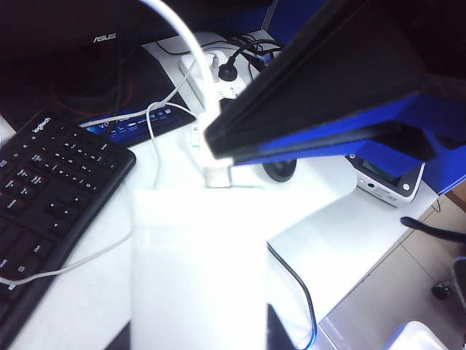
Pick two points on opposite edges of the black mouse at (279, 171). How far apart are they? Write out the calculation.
Physical span ~ 4.4 cm
Edges: (267, 173), (294, 170)
Span in pixels = sqrt((294 - 267)**2 + (173 - 170)**2) = 27 px
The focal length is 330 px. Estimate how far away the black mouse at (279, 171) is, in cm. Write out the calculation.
Distance from the camera = focal length * physical span / span in pixels = 330 * 4.4 / 27 = 53.8 cm
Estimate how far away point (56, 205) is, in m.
0.389
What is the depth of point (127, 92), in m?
0.540
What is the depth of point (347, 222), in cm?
57.2
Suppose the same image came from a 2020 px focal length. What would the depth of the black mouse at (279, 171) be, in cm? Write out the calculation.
Distance from the camera = focal length * physical span / span in pixels = 2020 * 4.4 / 27 = 329.2 cm
